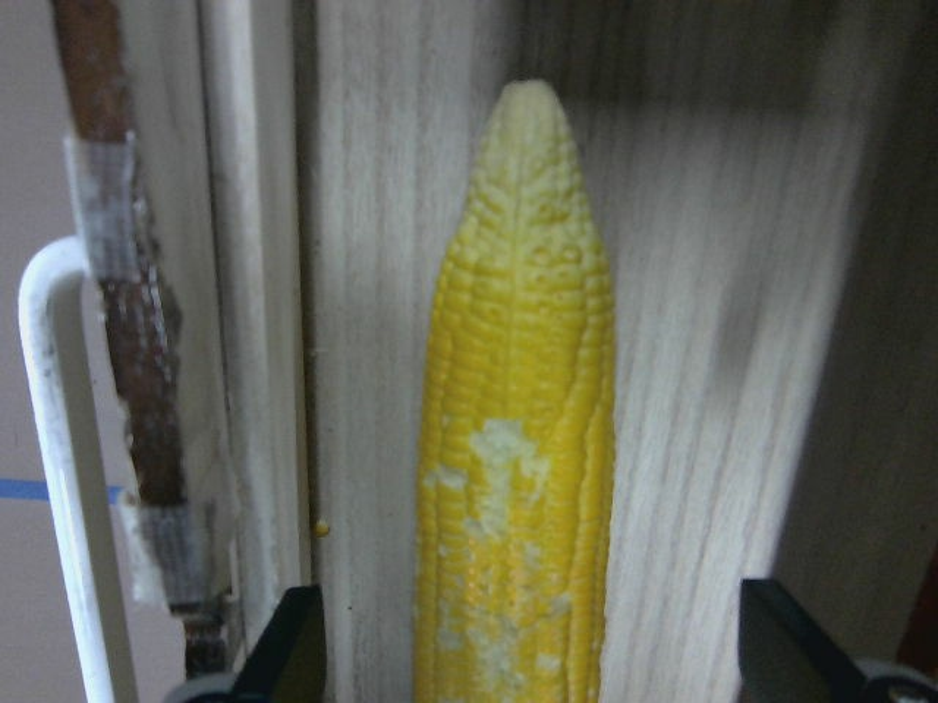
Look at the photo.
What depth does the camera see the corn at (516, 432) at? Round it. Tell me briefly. Depth: 6 inches.
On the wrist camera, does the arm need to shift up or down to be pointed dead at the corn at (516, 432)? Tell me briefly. Camera frame says up.
